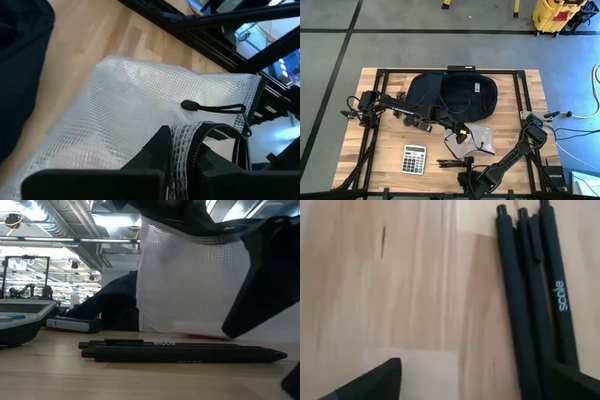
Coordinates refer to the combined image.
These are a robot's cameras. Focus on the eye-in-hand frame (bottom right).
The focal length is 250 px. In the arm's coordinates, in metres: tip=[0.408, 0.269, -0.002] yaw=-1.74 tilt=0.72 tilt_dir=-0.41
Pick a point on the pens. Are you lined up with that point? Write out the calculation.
Pens: at (537, 322)
Going straight down, the gripper lands at: (469, 376)
Offset right in the picture ≈ 0.038 m
Offset up in the picture ≈ 0.029 m
Picture right, in the arm's axes = (cos(yaw), sin(yaw)) = (cos(-1.74), sin(-1.74)) = (-0.168, -0.986)
Picture up, in the arm's axes = (-sin(yaw), cos(yaw)) = (0.986, -0.168)
Move = offset right × picture right + offset up × picture up = 0.038 × (-0.168, -0.986) + 0.029 × (0.986, -0.168) = (0.022, -0.042) m
New position = tip + move = (0.408, 0.269) + (0.022, -0.042) = (0.430, 0.227) m
Distance to move = √(0.022² + (-0.042)²) = 0.047 m
Lined up (within 0.02 m)? 0.047 ≥ 0.02, so no
